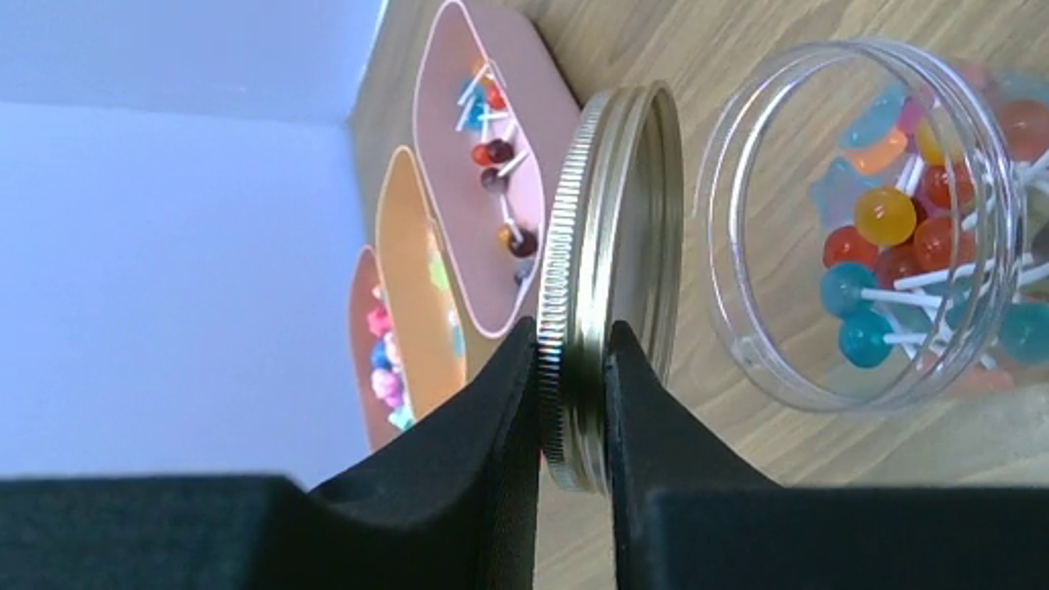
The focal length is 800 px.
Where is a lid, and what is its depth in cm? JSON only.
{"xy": [611, 268], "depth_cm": 13.1}
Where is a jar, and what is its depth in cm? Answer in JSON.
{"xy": [927, 227], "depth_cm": 18.7}
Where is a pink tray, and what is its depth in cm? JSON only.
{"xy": [462, 215], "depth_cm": 43.8}
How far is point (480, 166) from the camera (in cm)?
46.7
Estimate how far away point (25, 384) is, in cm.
59.9
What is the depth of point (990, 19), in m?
0.205
